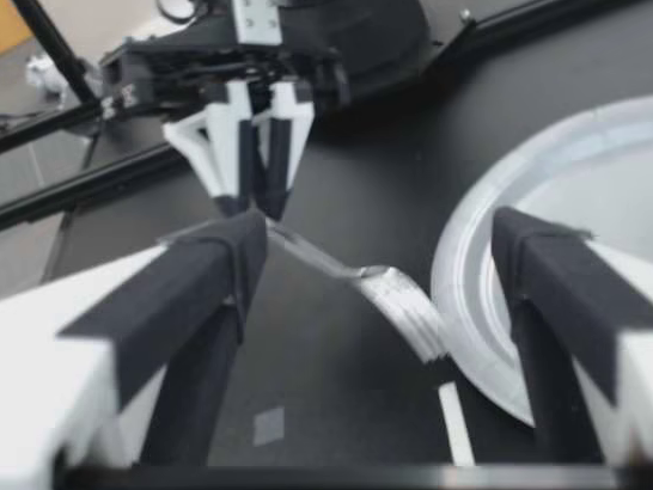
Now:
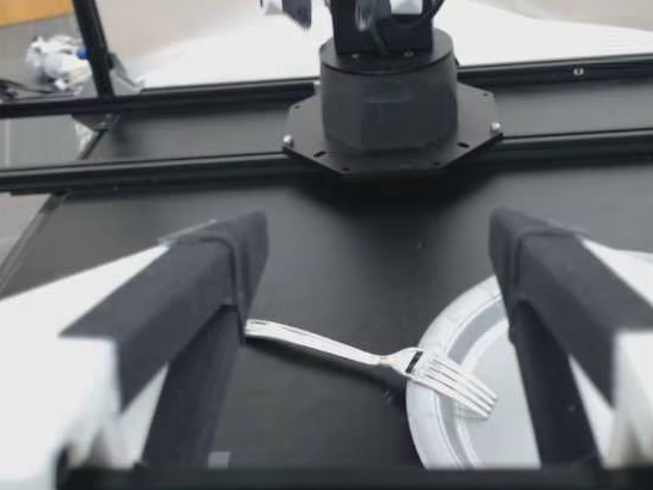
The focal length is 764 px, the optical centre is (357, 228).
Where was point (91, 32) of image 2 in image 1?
[52, 45]
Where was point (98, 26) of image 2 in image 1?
[58, 36]
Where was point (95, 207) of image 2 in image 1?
[105, 212]
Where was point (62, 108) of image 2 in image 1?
[54, 124]
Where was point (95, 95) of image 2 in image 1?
[78, 103]
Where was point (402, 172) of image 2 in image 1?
[384, 90]
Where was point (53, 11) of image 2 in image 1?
hidden
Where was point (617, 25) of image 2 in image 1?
out of view
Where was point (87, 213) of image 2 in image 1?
[100, 220]
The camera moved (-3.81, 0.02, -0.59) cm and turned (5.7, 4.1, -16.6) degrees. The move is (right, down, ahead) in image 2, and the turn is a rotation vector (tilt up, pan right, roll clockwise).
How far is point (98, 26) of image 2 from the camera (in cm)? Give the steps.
Match in image 1: (58, 36)
Lens distortion: small
With the camera's turn undone = (58, 36) rotated by (-5.7, -4.1, 16.6) degrees = (60, 25)
Shift in x = 60 - 98 = -38 px
Pixels from centre = 60 - 357 = -297 px
Depth = (focal length * move right - pixels from centre * move ahead) / shift = (764 * (-3.81) - (-297) * (-0.59)) / (-38) = (-2910.84 - 175.23) / (-38) = -3086.07 / (-38) = 81.2 cm
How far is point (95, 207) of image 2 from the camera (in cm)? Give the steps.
Match in image 1: (105, 212)
Lens distortion: small
With the camera's turn undone = (105, 212) rotated by (-5.7, -4.1, 16.6) degrees = (49, 206)
Shift in x = 49 - 95 = -46 px
Pixels from centre = 49 - 357 = -308 px
Depth = (focal length * move right - pixels from centre * move ahead) / shift = (764 * (-3.81) - (-308) * (-0.59)) / (-46) = (-2910.84 - 181.72) / (-46) = -3092.56 / (-46) = 67.2 cm
